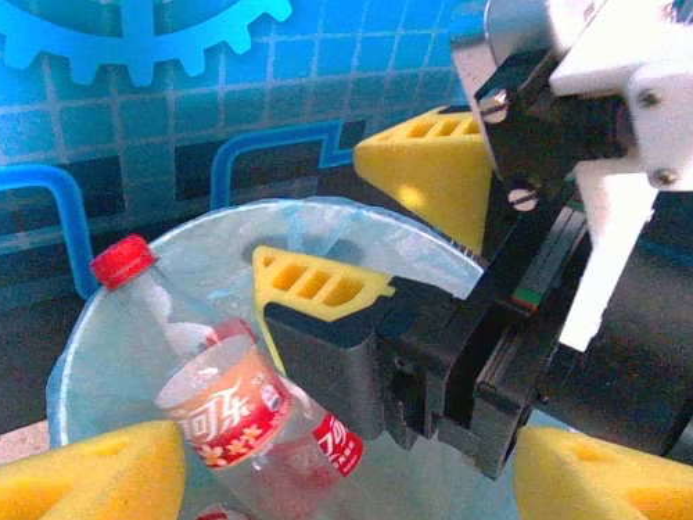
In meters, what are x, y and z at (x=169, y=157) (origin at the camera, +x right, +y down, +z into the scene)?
(-0.134, -0.078, 0.405)

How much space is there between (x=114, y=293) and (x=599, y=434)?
0.783 feet

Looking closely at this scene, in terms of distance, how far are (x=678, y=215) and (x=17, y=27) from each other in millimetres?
733

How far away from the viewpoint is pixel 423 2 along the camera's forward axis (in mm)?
428

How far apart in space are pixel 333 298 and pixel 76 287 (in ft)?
1.20

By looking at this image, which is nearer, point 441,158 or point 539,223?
point 539,223

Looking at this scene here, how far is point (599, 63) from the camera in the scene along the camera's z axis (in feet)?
0.29

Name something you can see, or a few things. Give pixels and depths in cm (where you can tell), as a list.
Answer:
- bin [300,207]: 36.7 cm
- clear red-capped bottle [222,401]

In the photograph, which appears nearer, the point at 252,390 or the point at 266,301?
the point at 266,301

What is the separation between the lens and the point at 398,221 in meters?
0.37

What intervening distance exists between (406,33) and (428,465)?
33.6 cm

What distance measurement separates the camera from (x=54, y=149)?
13.94 inches

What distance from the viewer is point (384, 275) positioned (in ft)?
0.48

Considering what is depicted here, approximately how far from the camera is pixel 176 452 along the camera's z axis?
0.09 metres

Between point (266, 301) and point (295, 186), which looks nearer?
point (266, 301)

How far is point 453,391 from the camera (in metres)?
0.13

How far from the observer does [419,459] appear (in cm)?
39.0

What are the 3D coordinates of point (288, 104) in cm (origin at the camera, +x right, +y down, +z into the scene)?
(-4.6, -12.4, 42.9)
